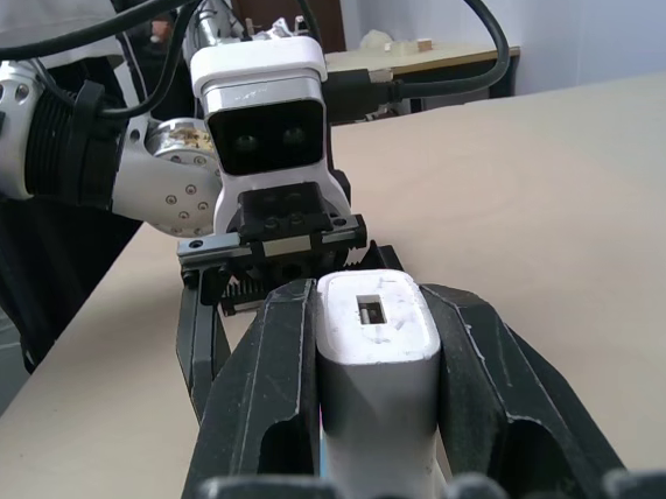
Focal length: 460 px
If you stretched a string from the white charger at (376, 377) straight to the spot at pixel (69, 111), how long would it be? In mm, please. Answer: Around 220mm.
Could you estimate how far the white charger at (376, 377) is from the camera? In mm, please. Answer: Around 75mm.
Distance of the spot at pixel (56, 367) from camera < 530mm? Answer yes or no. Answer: Yes.
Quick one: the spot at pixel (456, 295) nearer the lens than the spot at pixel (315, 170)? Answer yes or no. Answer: Yes.
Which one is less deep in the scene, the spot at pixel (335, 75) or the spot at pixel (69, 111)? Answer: The spot at pixel (335, 75).
